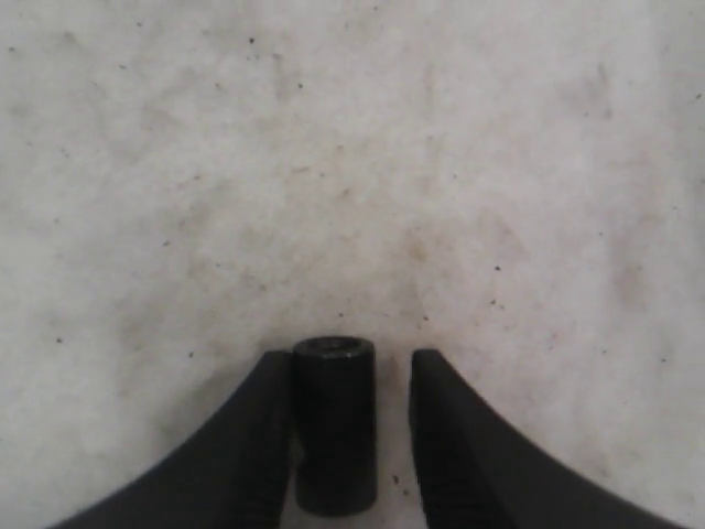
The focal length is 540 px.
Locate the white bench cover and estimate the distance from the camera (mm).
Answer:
(364,154), 126 mm

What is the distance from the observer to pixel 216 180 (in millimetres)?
119

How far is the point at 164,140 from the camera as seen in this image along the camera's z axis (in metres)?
0.116

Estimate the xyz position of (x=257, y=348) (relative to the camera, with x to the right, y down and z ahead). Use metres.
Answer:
(-0.022, 0.025, 0.121)

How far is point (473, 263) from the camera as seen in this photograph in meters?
0.133

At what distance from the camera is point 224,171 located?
119 mm

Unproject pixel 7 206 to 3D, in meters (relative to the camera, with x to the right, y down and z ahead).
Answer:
(-0.070, -0.007, 0.109)

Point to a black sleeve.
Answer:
(333,423)

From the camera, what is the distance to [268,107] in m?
0.121

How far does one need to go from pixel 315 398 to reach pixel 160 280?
0.137ft

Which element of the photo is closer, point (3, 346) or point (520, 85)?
point (3, 346)

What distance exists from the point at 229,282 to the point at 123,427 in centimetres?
3.7

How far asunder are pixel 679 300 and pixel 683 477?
4.9 cm

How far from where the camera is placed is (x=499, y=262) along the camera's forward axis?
0.442 ft

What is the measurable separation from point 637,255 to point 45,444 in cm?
14.7

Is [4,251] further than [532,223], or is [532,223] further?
[532,223]

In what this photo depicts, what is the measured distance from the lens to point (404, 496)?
13.0 centimetres

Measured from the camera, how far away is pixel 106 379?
11.4cm
